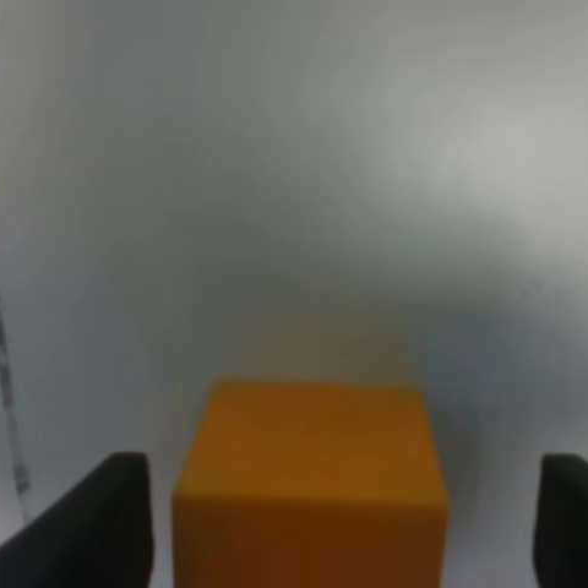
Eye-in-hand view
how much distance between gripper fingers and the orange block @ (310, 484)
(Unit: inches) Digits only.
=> 0.9
